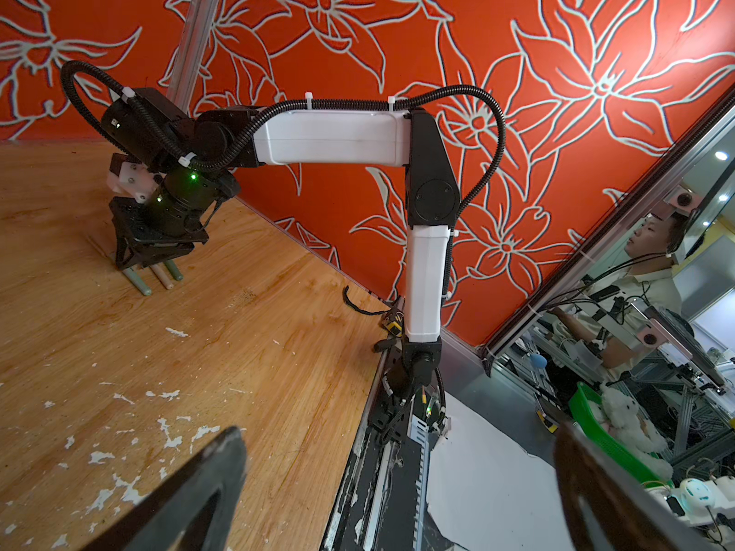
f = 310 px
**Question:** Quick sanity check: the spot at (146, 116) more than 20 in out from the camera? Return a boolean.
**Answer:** False

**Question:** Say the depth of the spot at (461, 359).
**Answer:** 0.800 m

